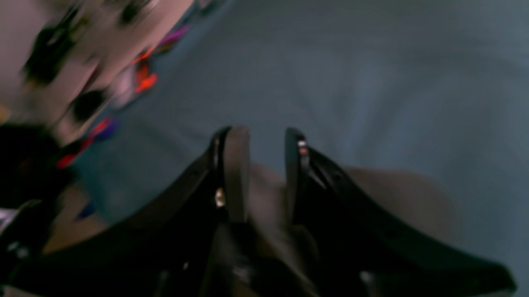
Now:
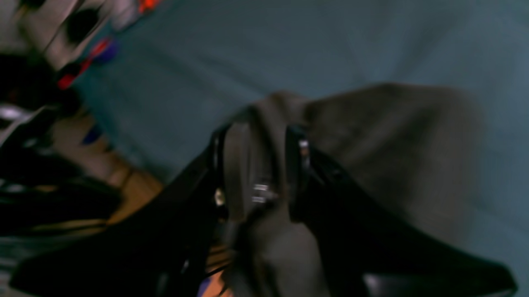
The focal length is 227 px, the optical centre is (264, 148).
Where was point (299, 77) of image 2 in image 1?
[275, 147]
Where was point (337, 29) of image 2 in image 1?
[309, 100]
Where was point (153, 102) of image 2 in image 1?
[144, 173]
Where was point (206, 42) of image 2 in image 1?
[193, 114]
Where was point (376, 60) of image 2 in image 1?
[347, 130]
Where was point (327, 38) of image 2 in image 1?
[300, 108]
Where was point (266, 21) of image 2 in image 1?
[245, 93]
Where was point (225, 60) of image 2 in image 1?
[209, 131]
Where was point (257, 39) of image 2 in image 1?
[237, 110]
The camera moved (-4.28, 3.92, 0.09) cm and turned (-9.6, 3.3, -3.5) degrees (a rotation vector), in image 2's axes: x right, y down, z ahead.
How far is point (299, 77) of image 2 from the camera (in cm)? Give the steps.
Same point in image 1: (275, 147)
Lens distortion: small
With the camera's turn undone = (275, 147) rotated by (9.6, -3.3, 3.5) degrees = (263, 109)
Shift in x = 263 - 299 = -36 px
Pixels from centre = 263 - 264 = -1 px
Depth = (focal length · move right - pixels from centre · move ahead) / shift = (227 · (-4.28) - (-1) · 0.09) / (-36) = (-971.56 - (-0.09)) / (-36) = -971.47 / (-36) = 27.0 cm
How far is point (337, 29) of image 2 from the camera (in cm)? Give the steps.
Same point in image 1: (309, 100)
Lens distortion: small
With the camera's turn undone = (309, 100) rotated by (9.6, -3.3, 3.5) degrees = (302, 62)
Shift in x = 302 - 337 = -35 px
Pixels from centre = 302 - 264 = 38 px
Depth = (focal length · move right - pixels from centre · move ahead) / shift = (227 · (-4.28) - 38 · 0.09) / (-35) = (-971.56 - 3.42) / (-35) = -974.98 / (-35) = 27.9 cm
